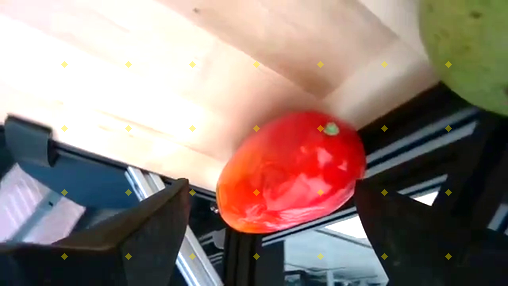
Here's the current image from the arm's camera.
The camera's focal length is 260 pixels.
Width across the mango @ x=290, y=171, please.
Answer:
~5.6cm
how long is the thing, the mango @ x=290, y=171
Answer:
~8.6cm
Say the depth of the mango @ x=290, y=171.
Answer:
~12.4cm
